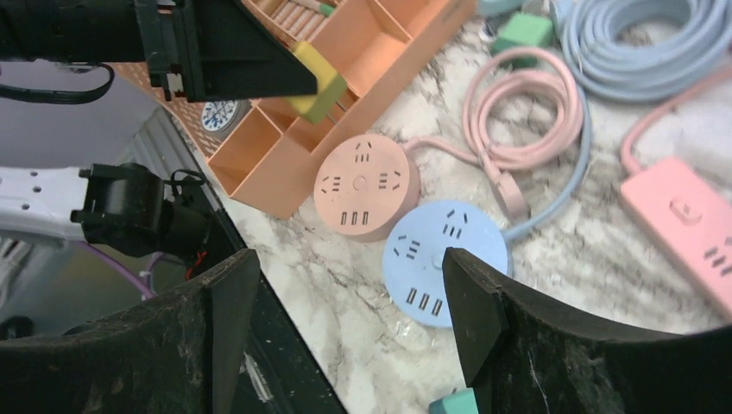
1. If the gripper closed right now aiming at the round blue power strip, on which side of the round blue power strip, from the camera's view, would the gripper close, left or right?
left
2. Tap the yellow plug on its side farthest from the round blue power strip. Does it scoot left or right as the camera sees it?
right
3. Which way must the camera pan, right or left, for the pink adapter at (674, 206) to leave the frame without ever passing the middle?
left
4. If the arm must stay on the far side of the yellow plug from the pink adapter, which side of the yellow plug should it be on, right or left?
left
